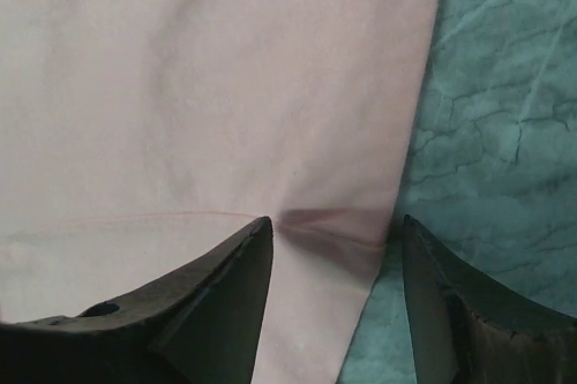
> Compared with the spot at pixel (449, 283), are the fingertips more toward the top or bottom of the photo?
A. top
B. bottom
A.
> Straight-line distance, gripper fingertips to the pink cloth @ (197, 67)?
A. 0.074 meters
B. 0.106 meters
A.
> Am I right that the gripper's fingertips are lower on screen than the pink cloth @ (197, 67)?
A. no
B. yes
B.
